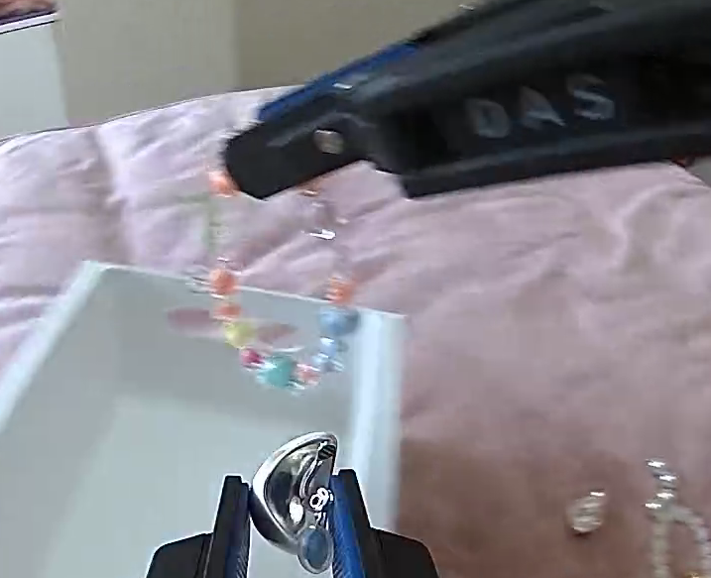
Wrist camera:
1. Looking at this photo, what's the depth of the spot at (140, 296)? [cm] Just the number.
33.9
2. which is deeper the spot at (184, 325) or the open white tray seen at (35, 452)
spot at (184, 325)
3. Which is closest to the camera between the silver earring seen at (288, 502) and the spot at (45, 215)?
silver earring seen at (288, 502)
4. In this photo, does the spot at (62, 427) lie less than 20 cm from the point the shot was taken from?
no
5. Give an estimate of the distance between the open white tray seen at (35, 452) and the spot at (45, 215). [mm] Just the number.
358
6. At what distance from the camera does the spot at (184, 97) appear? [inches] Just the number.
51.4
